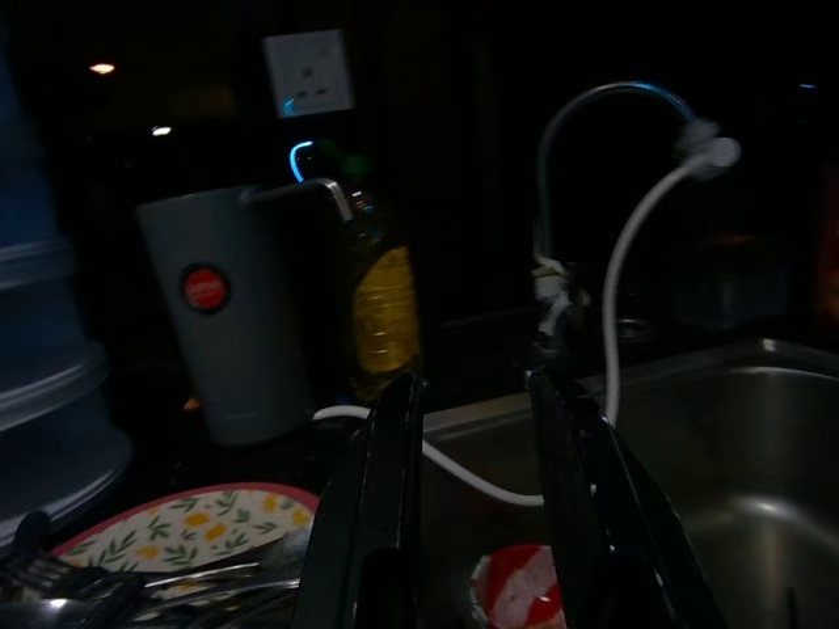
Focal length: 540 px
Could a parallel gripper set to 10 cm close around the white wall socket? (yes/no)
Yes
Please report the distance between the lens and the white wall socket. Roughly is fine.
Roughly 55 cm
